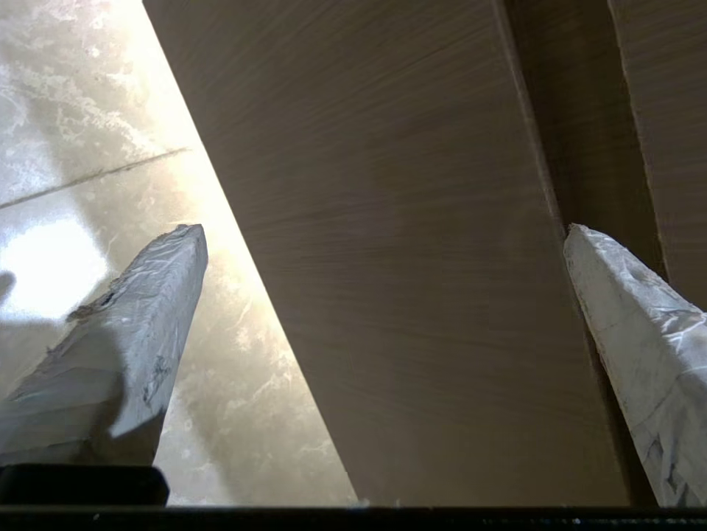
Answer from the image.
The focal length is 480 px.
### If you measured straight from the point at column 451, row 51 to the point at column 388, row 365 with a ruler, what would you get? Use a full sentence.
The segment joining the point at column 451, row 51 and the point at column 388, row 365 has a length of 187 millimeters.

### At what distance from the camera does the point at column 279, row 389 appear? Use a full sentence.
The camera sees the point at column 279, row 389 at a depth of 618 millimeters.

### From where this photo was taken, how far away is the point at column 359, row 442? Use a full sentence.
The depth of the point at column 359, row 442 is 373 millimeters.

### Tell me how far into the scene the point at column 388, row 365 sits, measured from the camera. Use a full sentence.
In this image, the depth of the point at column 388, row 365 is roughly 296 millimeters.

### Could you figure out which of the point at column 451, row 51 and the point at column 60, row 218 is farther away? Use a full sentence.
Comparing the point at column 60, row 218 and the point at column 451, row 51, the more distant object is the point at column 60, row 218.

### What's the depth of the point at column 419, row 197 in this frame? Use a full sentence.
The point at column 419, row 197 sits 216 millimeters from the camera.

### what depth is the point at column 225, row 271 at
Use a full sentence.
The distance between the lens and the point at column 225, row 271 is 583 millimeters.

